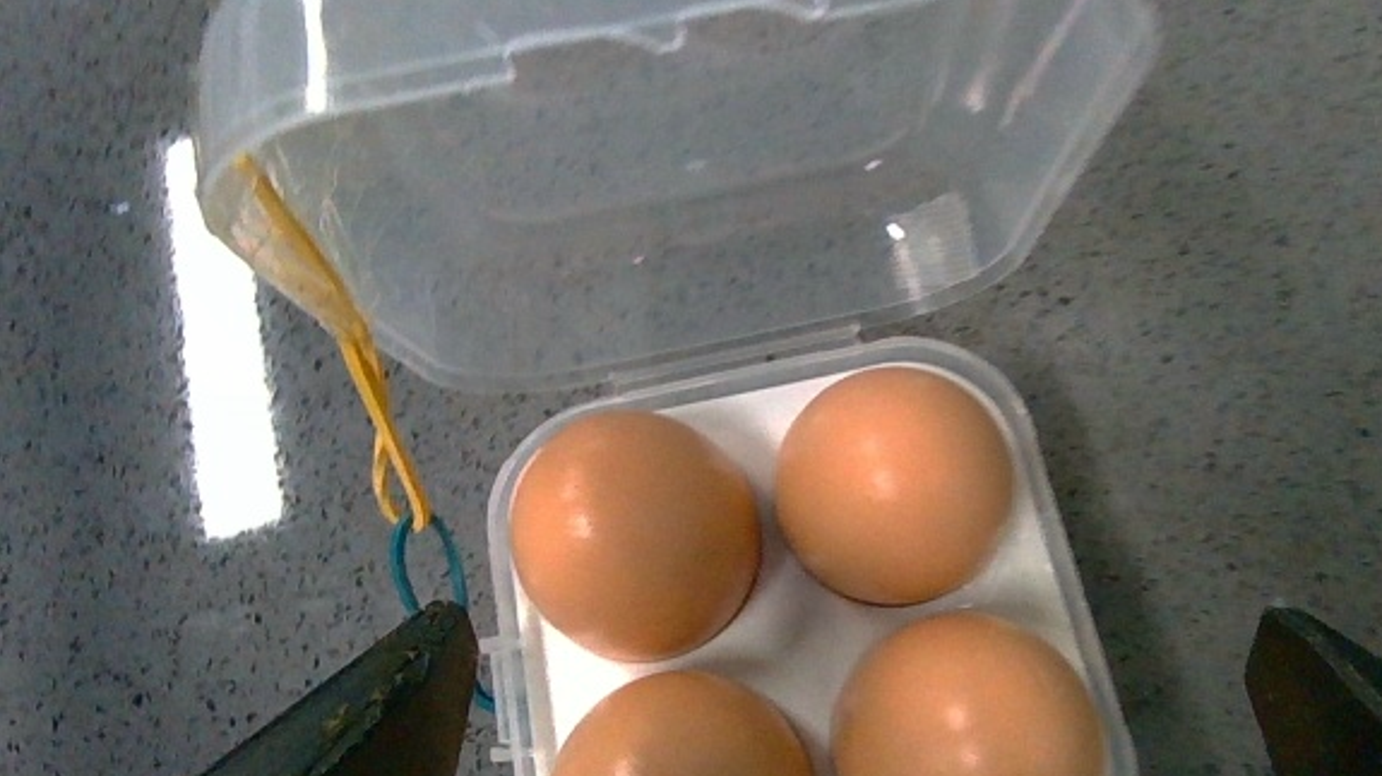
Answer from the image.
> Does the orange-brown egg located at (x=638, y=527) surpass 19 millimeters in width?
yes
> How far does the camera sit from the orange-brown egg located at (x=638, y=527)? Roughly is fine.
6 inches
